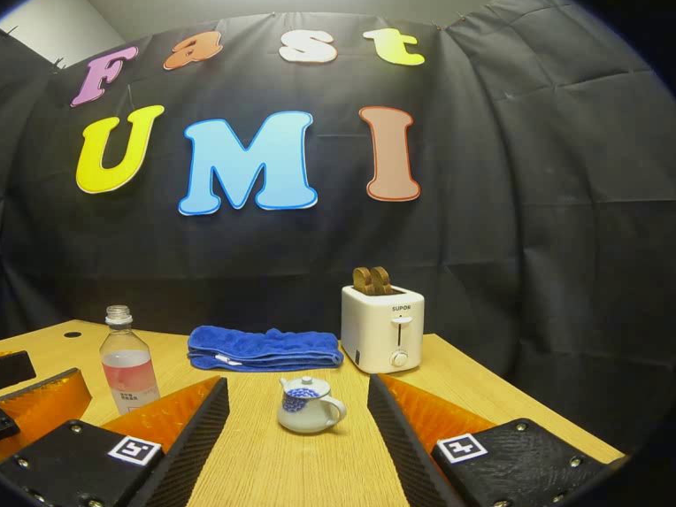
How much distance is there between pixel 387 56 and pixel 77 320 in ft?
4.814

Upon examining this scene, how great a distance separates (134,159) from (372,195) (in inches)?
26.45

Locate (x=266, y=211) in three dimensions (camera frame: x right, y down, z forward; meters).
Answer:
(-0.170, -0.115, 0.658)

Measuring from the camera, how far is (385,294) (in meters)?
0.566

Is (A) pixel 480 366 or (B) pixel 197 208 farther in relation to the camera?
(B) pixel 197 208

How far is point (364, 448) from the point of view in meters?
0.261

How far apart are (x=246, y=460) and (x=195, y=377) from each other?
0.835ft

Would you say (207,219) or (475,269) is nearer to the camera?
(207,219)

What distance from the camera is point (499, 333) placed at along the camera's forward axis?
636 millimetres

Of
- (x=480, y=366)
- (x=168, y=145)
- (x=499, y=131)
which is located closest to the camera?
(x=480, y=366)

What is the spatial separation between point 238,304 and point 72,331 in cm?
53.2

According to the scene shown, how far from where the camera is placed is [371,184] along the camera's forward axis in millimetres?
718

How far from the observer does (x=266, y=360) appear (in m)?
0.501

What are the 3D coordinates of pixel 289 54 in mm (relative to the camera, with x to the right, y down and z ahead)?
(-128, -764, 717)

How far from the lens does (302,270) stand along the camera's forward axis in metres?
0.679

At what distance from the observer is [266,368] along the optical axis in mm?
498

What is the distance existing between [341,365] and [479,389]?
28.0cm

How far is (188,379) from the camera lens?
40.8 centimetres

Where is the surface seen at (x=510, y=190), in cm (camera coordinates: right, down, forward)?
(47.7, -19.2, 64.9)

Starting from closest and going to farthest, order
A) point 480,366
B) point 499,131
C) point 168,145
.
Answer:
point 480,366
point 168,145
point 499,131

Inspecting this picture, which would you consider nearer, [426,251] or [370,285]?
[370,285]

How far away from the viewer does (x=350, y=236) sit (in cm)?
70.7

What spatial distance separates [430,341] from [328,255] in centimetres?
36.1
